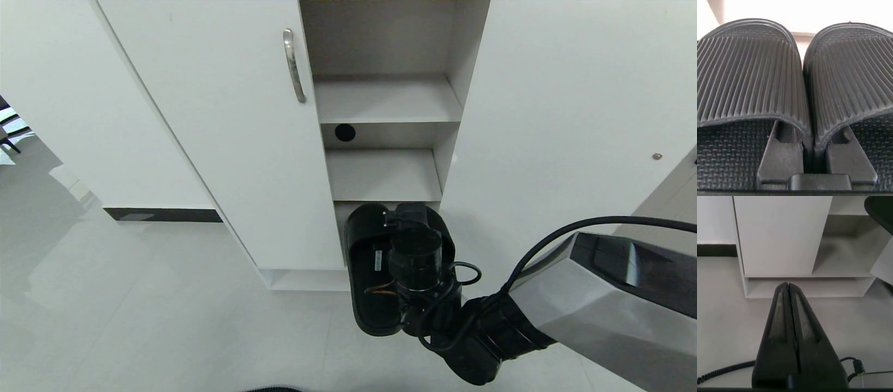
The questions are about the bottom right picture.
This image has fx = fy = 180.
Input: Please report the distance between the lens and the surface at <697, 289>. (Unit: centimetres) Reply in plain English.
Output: From the lens, the surface at <697, 289> is about 51.2 centimetres away.
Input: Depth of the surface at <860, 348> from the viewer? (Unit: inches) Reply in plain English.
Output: Along the camera's viewing axis, the surface at <860, 348> is 19.1 inches out.
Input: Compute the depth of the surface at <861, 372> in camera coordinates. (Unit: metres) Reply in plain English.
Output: Seen from the camera, the surface at <861, 372> lies at a depth of 0.432 metres.
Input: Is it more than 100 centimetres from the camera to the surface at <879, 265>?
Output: no
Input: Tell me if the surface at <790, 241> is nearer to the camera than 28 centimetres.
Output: no
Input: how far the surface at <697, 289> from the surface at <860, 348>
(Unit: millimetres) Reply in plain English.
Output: A straight line from the surface at <697, 289> to the surface at <860, 348> would be 492 millimetres long.
